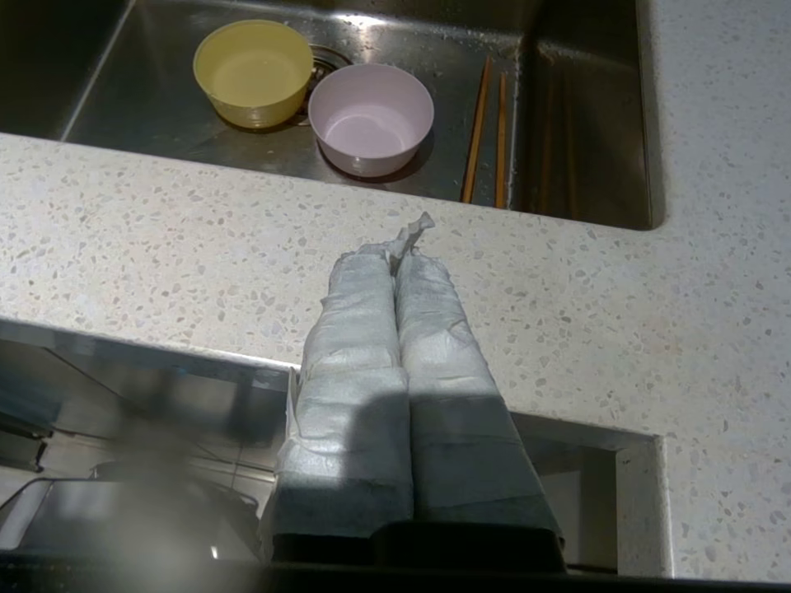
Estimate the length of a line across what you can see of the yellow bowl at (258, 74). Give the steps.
Real span ≈ 11.7 cm
Edges: (194, 74), (311, 74)
Span in the image = 311 - 194 = 117 px
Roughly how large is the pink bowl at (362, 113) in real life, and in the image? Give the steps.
Real span ≈ 11.8 cm
Edges: (317, 86), (417, 147)
Span in the image = sqrt((417 - 317)^2 + (147 - 86)^2) = 117 px
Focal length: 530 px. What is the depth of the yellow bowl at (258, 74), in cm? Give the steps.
Distance from the camera = focal length * real span / span in the image = 530 * 11.7 / 117 = 53.0 cm
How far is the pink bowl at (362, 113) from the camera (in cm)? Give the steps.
Distance from the camera = focal length * real span / span in the image = 530 * 11.8 / 117 = 53.5 cm
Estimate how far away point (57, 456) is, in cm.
102.2
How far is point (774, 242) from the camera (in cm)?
24.8
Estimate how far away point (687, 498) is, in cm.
20.5
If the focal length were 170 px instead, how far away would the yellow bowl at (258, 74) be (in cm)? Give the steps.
Distance from the camera = focal length * real span / span in the image = 170 * 11.7 / 117 = 17.0 cm
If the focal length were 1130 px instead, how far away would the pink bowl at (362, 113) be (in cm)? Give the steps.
Distance from the camera = focal length * real span / span in the image = 1130 * 11.8 / 117 = 114.0 cm
